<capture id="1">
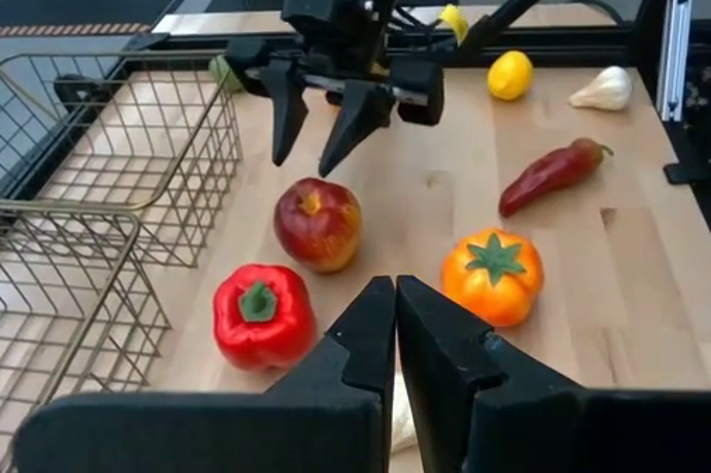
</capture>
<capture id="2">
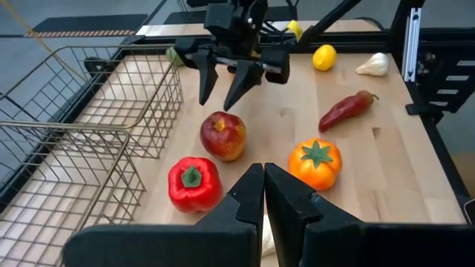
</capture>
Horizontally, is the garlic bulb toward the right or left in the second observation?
right
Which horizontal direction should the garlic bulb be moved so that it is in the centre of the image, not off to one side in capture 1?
left
